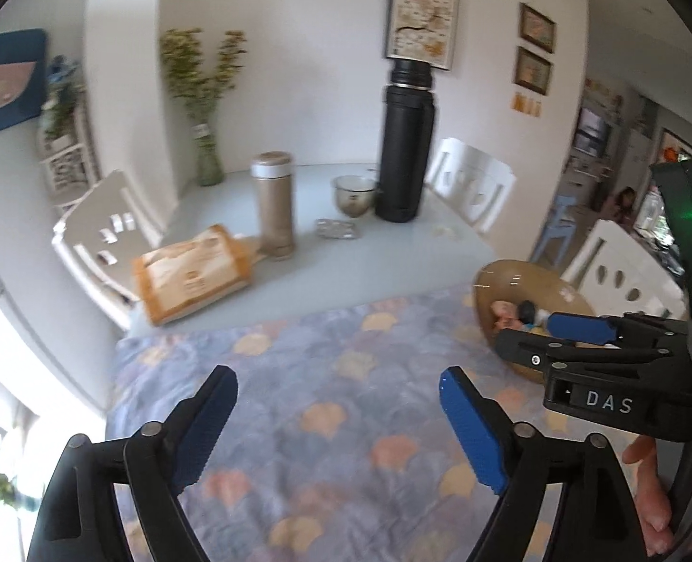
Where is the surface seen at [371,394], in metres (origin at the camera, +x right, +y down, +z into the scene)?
(0.033, 0.143, 0.348)

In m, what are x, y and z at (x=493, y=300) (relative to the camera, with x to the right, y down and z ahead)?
(0.262, 0.033, 0.471)

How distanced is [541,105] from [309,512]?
1.671 meters

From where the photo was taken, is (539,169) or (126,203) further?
(539,169)

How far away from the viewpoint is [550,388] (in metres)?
0.092

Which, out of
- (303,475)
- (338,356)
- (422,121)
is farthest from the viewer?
(422,121)

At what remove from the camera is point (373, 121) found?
3.104ft

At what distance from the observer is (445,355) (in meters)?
0.401

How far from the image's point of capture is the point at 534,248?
1.705 m

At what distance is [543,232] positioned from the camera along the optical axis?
5.431 feet

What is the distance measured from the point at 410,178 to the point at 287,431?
54.8 cm

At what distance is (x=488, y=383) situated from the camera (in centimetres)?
36.4

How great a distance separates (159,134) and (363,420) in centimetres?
82.3

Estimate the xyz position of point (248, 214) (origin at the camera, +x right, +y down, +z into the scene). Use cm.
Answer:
(-24.1, -16.6, 68.6)

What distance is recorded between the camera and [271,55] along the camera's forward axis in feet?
2.267

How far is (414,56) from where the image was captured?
0.781 metres

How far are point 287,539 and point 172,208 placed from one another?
86.8cm

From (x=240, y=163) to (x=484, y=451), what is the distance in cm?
103.7

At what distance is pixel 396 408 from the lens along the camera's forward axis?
0.335m

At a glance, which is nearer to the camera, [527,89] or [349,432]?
[349,432]

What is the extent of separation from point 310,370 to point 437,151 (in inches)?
38.93

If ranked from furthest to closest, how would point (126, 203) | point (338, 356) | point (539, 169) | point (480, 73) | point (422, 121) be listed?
point (539, 169) → point (480, 73) → point (126, 203) → point (422, 121) → point (338, 356)

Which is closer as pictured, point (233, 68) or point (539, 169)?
point (233, 68)
